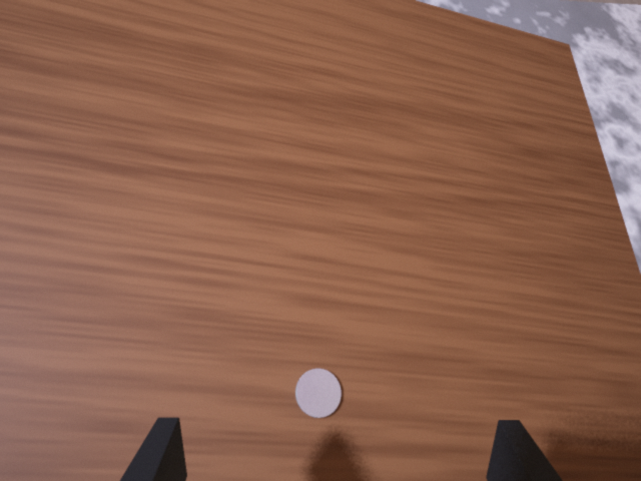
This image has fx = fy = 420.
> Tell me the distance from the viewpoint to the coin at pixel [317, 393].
17.4 cm.
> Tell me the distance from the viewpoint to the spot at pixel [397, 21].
29.3 cm.
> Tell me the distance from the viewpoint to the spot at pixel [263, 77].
24.0 cm.
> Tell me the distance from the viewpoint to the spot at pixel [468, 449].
18.2 cm.
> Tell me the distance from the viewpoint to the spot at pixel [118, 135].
20.2 cm.
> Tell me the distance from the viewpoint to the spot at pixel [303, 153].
22.5 cm.
